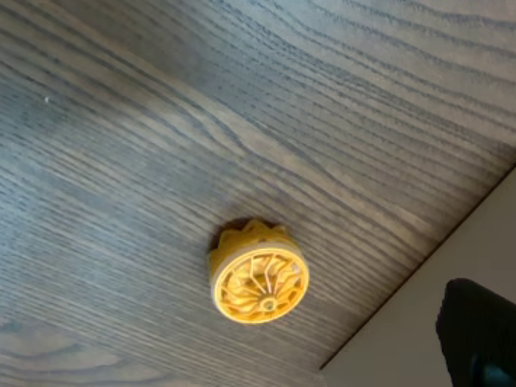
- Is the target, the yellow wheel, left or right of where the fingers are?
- Right.
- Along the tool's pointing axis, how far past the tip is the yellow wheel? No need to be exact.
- Roughly 11 centimeters.
